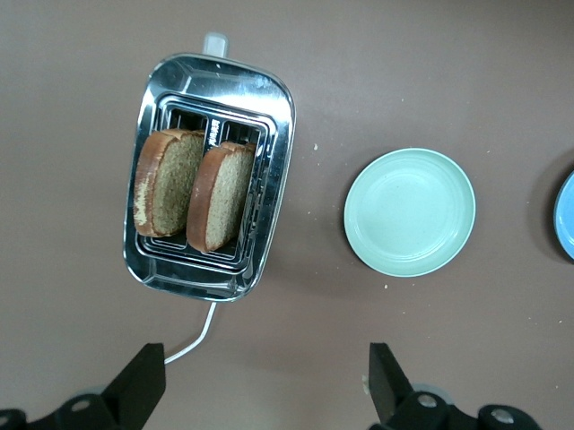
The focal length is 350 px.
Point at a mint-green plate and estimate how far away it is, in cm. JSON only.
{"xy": [411, 203], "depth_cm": 53.5}
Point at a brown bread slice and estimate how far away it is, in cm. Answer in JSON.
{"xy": [170, 157], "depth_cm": 31.6}
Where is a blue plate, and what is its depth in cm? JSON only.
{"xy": [560, 224], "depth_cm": 53.5}
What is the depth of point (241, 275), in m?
0.372
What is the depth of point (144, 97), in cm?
33.0
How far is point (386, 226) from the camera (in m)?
0.541
